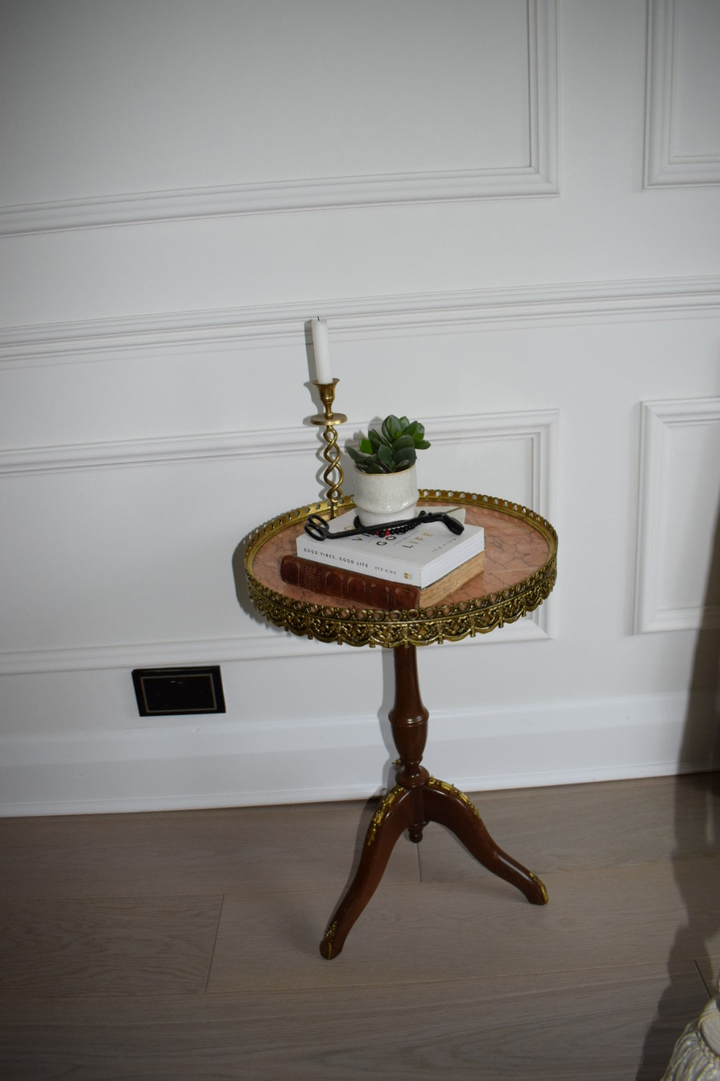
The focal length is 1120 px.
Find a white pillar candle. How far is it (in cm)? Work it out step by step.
Location: (321, 350)
Edge pixels: (317, 319), (325, 382)
Span in pixels = √((325 - 317)² + (382 - 319)²) = 64 px
Actual span ≈ 7.1 cm
Depth = focal length × actual span / span in pixels = 1120 × 7.1 / 64 = 124.2 cm
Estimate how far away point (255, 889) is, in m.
1.474
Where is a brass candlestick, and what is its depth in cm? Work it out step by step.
Location: (331, 444)
Edge pixels: (326, 383), (336, 517)
Span in pixels = √((336 - 326)² + (517 - 383)²) = 134 px
Actual span ≈ 16.4 cm
Depth = focal length × actual span / span in pixels = 1120 × 16.4 / 134 = 137.1 cm
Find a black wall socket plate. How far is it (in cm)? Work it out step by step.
Location: (178, 690)
Edge pixels: (135, 690), (221, 690)
Span in pixels = 221 - 135 = 86 px
Actual span ≈ 12.4 cm
Depth = focal length × actual span / span in pixels = 1120 × 12.4 / 86 = 161.5 cm
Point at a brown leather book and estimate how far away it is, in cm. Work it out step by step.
Location: (375, 586)
Edge pixels: (282, 577), (481, 573)
Span in pixels = √((481 - 282)² + (577 - 573)²) = 199 px
Actual span ≈ 20.9 cm
Depth = focal length × actual span / span in pixels = 1120 × 20.9 / 199 = 117.6 cm
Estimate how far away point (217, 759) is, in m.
1.621
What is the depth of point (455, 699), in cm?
160.1
